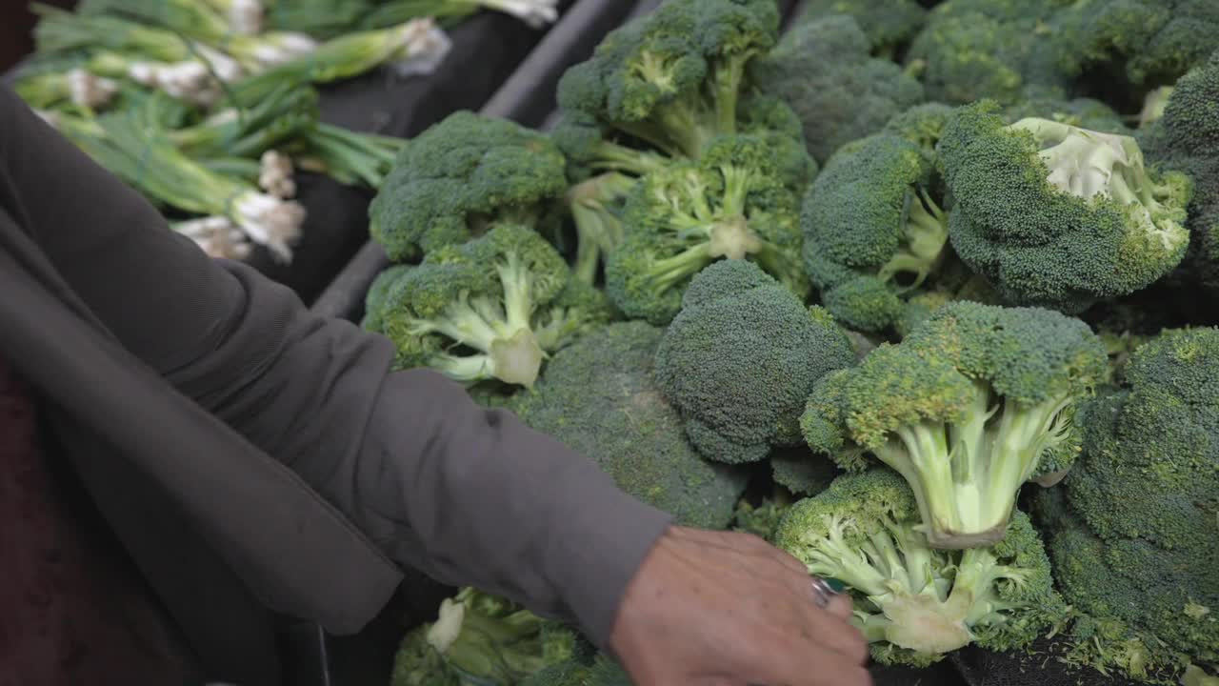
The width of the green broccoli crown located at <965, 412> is 146 millimetres.
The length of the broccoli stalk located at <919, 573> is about 139 millimetres.
